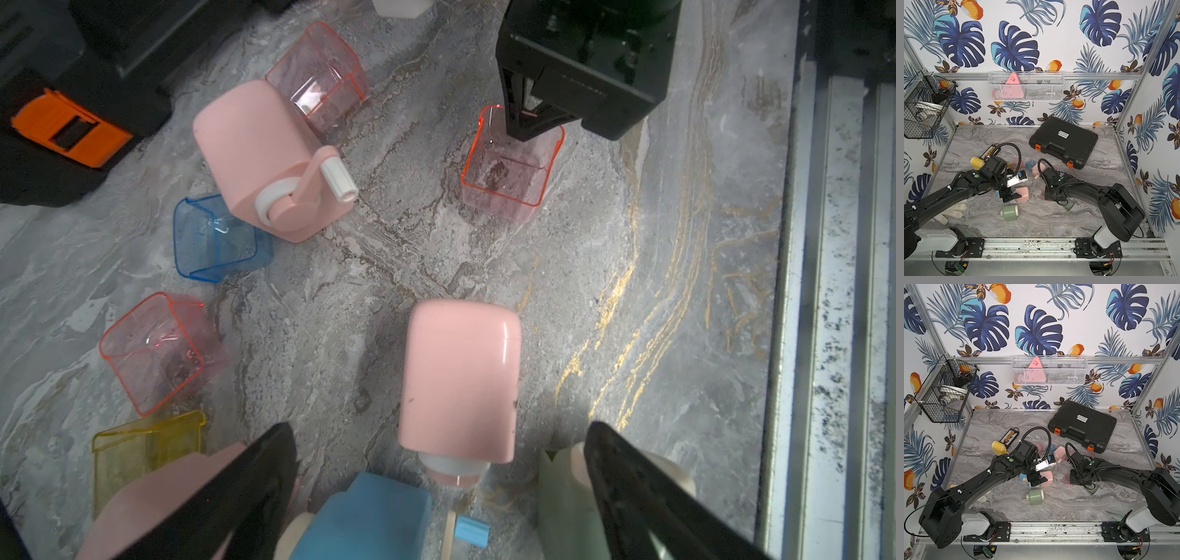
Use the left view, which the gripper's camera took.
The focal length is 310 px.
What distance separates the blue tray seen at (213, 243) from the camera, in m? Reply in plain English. Looking through the camera, the blue tray seen at (213, 243) is about 0.244 meters away.
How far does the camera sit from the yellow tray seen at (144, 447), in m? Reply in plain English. In camera coordinates, the yellow tray seen at (144, 447) has a depth of 0.211 meters.
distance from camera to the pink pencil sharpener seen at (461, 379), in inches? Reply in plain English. From where the picture was taken, the pink pencil sharpener seen at (461, 379) is about 5.5 inches away.
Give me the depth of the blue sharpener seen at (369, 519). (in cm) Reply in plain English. The distance from the camera to the blue sharpener seen at (369, 519) is 15.6 centimeters.
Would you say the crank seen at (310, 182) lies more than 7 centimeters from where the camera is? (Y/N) Y
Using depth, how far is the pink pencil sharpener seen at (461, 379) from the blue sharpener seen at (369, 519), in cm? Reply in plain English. A string stretched from the pink pencil sharpener seen at (461, 379) to the blue sharpener seen at (369, 519) would measure 8.6 centimeters.
